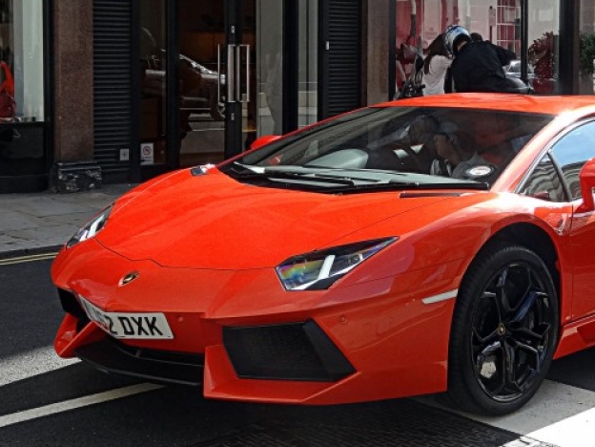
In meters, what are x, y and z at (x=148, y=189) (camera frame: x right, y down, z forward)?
(-0.70, -0.16, 5.72)

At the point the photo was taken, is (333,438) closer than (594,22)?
Yes

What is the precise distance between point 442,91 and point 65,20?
5.43 m

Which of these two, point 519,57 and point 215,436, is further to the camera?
point 519,57

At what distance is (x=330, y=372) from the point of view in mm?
4336

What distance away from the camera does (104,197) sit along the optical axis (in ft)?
40.0

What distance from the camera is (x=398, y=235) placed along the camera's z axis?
451 centimetres

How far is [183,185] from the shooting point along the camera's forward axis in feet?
18.4

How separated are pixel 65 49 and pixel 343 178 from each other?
763cm

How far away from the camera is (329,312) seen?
428 centimetres

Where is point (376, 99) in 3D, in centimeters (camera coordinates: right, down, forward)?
(101, -159, 1526)

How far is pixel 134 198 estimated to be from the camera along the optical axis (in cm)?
560

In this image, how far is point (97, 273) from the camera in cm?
483

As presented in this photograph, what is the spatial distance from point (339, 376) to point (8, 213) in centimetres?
725

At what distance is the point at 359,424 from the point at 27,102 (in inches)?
333

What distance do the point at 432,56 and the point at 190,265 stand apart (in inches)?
454

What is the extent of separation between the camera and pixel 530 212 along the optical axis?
4.93 meters

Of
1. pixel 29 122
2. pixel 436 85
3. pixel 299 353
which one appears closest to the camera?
pixel 299 353

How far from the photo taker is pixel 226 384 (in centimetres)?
437

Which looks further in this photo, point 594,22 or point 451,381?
point 594,22

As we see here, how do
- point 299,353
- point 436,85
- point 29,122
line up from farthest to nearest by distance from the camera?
point 436,85, point 29,122, point 299,353

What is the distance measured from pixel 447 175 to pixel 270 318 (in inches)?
51.6

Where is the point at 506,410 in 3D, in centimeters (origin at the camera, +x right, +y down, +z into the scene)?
(85, 76, 482)
